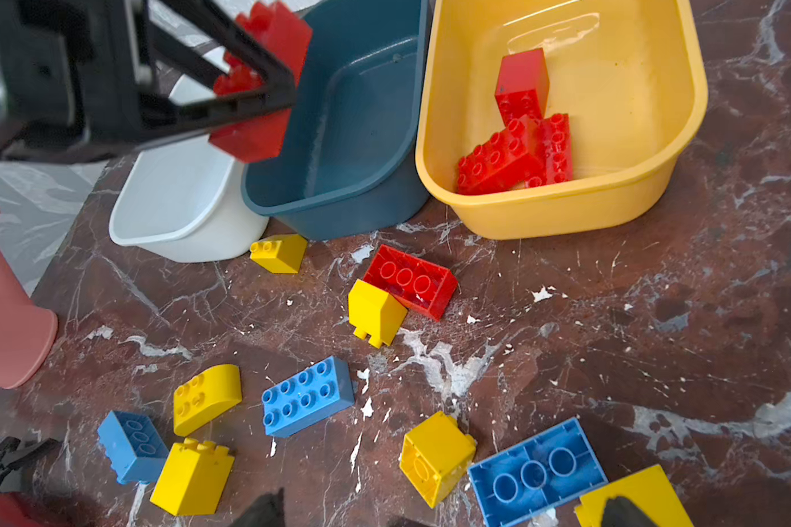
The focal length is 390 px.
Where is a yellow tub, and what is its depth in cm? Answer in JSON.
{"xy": [597, 5], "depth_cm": 32.6}
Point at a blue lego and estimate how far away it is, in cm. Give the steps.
Location: (311, 395)
Edges: (263, 419), (349, 377)
Size in the image = sqrt((349 - 263)^2 + (419 - 377)^2) = 96 px
Actual size ≈ 6.8 cm
Distance = focal length * actual size / size in the image = 390 * 6.8 / 96 = 27.6 cm
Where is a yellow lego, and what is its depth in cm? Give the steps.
Location: (437, 448)
Edges: (410, 480), (460, 431)
Size in the image = sqrt((460 - 410)^2 + (480 - 431)^2) = 70 px
Actual size ≈ 4.2 cm
Distance = focal length * actual size / size in the image = 390 * 4.2 / 70 = 23.4 cm
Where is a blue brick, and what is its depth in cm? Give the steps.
Location: (544, 471)
Edges: (478, 502), (591, 450)
Size in the image = sqrt((591 - 478)^2 + (502 - 450)^2) = 124 px
Actual size ≈ 6.5 cm
Distance = focal length * actual size / size in the image = 390 * 6.5 / 124 = 20.4 cm
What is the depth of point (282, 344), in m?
0.329
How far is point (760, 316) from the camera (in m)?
0.206
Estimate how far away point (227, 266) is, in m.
0.397
